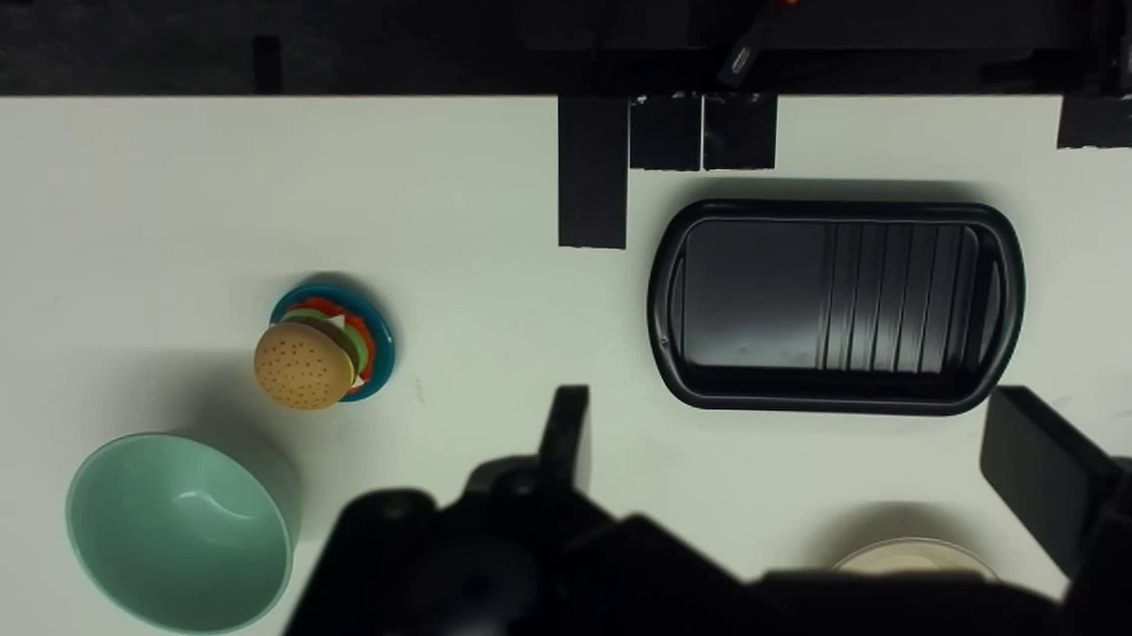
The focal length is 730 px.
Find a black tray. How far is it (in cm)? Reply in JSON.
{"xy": [756, 299], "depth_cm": 53.6}
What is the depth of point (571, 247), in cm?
53.8
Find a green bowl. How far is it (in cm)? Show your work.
Pixel: (179, 539)
Edges: (167, 630), (192, 438)
Size in pixels = √((192 - 167)² + (630 - 438)²) = 194 px
Actual size ≈ 14.7 cm
Distance from the camera = focal length · actual size / size in pixels = 730 · 14.7 / 194 = 55.3 cm
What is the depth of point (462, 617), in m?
0.116
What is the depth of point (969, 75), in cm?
49.4
